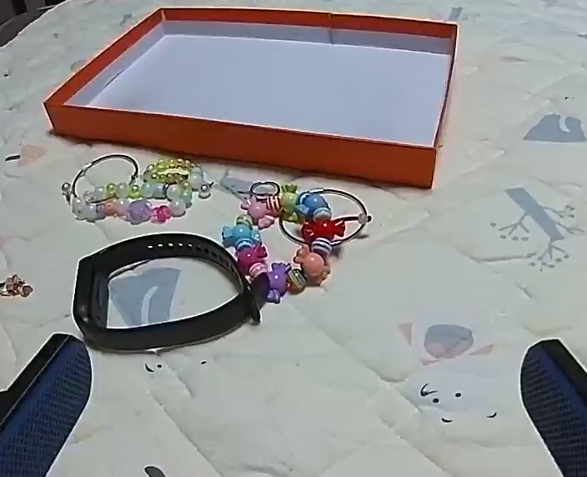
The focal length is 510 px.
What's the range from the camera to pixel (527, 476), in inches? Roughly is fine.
7
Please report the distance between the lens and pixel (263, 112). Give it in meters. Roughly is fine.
0.37
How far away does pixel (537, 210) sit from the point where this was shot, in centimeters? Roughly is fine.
27
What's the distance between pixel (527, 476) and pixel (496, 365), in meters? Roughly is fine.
0.05
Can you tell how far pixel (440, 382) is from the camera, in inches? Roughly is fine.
8
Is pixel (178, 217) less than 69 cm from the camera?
yes
